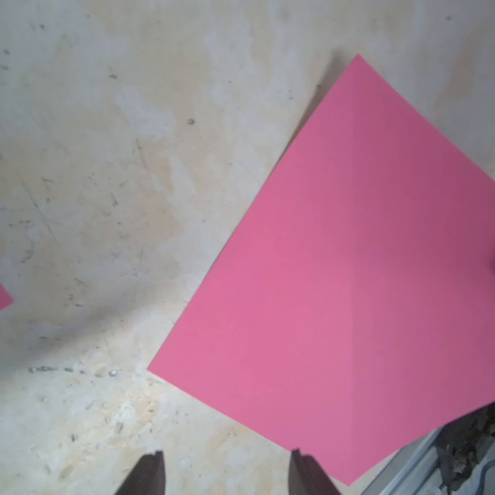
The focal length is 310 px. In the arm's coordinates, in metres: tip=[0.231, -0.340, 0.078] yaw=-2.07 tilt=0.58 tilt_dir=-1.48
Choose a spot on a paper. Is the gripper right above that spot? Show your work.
Paper: pixel (352, 329)
Going straight down, the gripper lands at: (152, 376)
Gap right in the picture ≈ 0.120 m
Gap up in the picture ≈ 0.011 m
Picture right, in the arm's axes = (cos(yaw), sin(yaw)) = (cos(-2.07), sin(-2.07)) = (-0.479, -0.878)
Picture up, in the arm's axes = (-sin(yaw), cos(yaw)) = (0.878, -0.479)
Move = gap right * picture right + gap up * picture up = 0.120 * (-0.479, -0.878) + 0.011 * (0.878, -0.479) = (-0.048, -0.111) m
Goal = tip + move = (0.231, -0.340) + (-0.048, -0.111) = (0.183, -0.451) m
Distance to move = sqrt((-0.048)^2 + (-0.111)^2) = 0.121 m
Lined up (within 0.02 m)? 0.121 >= 0.02, so no
